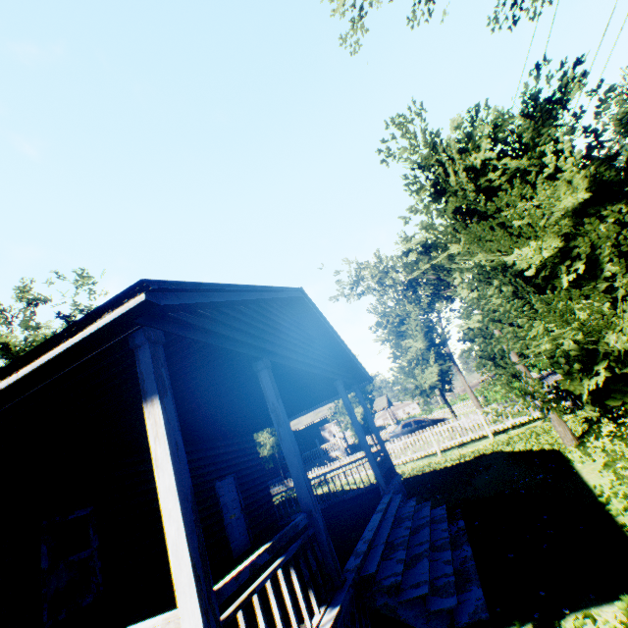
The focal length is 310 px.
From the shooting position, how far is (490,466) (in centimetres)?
1132

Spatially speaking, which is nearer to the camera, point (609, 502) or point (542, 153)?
point (542, 153)

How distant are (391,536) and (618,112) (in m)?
7.37

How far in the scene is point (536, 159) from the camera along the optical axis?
406 centimetres

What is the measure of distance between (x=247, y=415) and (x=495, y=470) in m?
8.51

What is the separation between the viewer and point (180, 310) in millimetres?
3873

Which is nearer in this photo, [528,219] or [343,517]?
[528,219]

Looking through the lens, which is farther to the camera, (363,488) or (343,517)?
(363,488)

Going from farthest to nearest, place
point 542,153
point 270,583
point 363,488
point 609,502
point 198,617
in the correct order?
point 363,488, point 609,502, point 542,153, point 270,583, point 198,617

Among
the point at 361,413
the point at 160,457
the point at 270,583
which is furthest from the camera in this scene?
the point at 361,413

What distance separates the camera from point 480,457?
1322 cm

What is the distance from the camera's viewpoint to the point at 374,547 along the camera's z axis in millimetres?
5473

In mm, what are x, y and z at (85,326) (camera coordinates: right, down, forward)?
(-2028, 109, 2791)

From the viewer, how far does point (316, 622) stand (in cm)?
352

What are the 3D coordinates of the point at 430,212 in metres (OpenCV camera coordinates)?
(1.90, -1.66, 5.14)

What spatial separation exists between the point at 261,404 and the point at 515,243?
23.4 ft

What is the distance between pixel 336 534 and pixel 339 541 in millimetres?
690

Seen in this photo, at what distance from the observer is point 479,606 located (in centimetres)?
420

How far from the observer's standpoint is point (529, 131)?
368 centimetres

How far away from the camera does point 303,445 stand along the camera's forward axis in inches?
1377

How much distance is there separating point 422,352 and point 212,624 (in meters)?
17.7

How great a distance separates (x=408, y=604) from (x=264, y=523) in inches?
328

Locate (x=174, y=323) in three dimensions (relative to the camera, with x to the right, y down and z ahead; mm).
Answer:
(-1662, 111, 3732)
